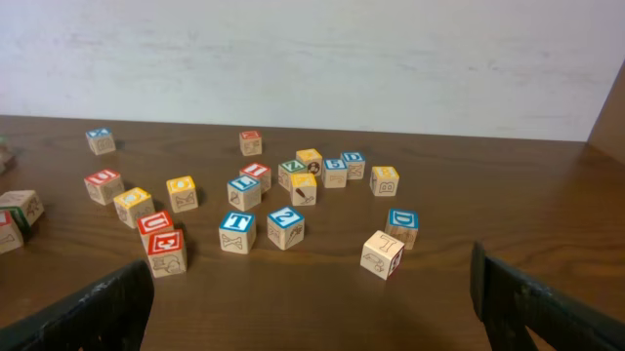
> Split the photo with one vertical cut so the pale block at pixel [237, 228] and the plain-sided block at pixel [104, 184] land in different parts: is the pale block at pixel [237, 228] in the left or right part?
right
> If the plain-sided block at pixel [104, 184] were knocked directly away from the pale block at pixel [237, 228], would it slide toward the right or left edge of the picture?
left
